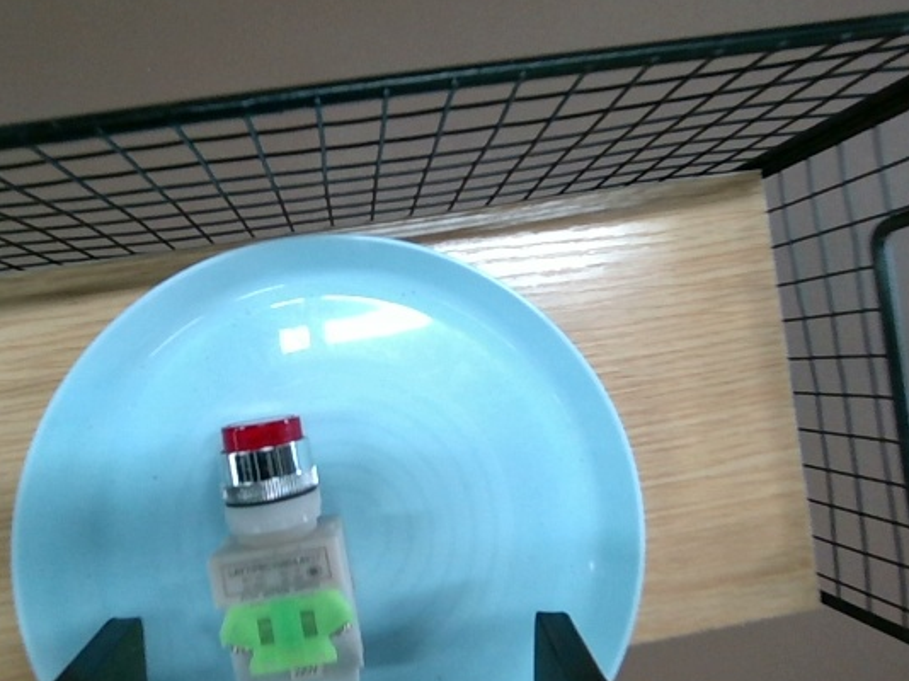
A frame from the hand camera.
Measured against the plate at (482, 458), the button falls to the left in the image.
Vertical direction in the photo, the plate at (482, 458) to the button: down.
